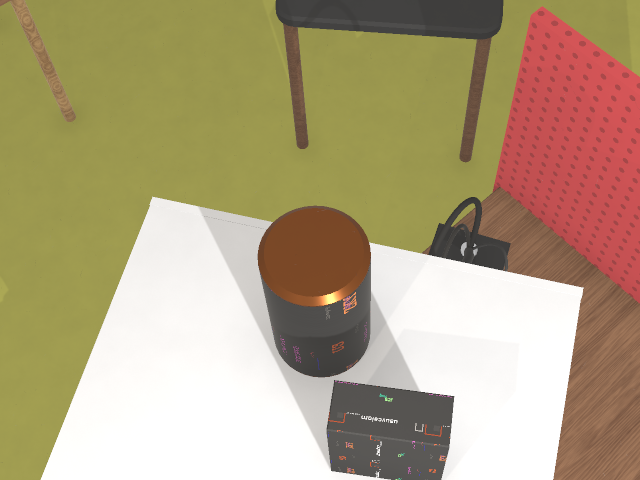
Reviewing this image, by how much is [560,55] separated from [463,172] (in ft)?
3.54

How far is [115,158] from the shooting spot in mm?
2298

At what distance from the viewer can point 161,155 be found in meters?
2.30

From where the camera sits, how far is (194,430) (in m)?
0.64

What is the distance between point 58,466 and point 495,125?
5.936 feet

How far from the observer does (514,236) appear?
1.44 meters

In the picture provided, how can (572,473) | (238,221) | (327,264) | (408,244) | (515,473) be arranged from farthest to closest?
(408,244) > (572,473) > (238,221) > (515,473) > (327,264)

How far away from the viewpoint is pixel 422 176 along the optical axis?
7.343ft

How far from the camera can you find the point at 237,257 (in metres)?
0.70

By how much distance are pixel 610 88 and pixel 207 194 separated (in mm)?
1262

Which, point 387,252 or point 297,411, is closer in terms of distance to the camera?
point 297,411

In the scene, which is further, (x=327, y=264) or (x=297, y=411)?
(x=297, y=411)

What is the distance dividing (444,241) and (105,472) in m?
0.72

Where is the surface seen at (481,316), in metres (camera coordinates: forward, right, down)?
(0.673, 0.111, 0.053)

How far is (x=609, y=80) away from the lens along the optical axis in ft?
3.67

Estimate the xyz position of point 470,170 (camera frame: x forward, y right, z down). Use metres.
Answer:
(2.240, 0.345, -0.159)

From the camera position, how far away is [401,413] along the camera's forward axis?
0.55 metres

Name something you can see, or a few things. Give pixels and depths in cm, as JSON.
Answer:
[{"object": "box", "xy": [388, 432], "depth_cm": 54.8}]
